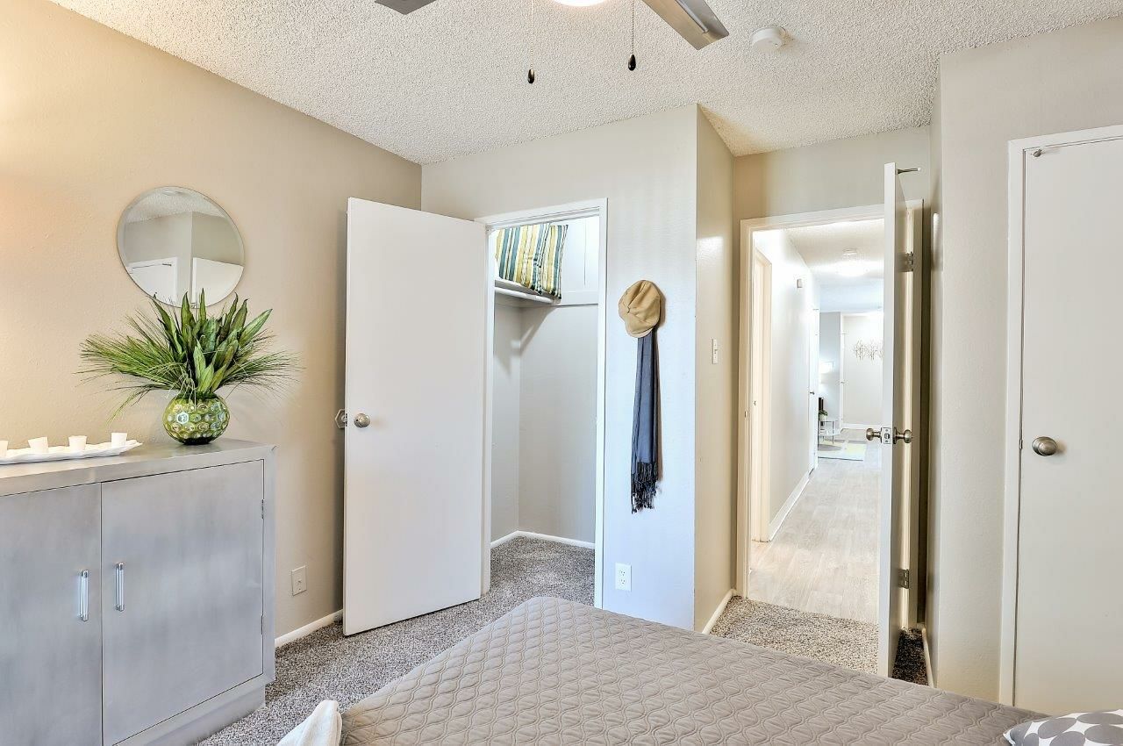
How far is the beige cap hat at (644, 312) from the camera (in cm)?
268.8
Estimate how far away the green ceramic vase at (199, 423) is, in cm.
202.7
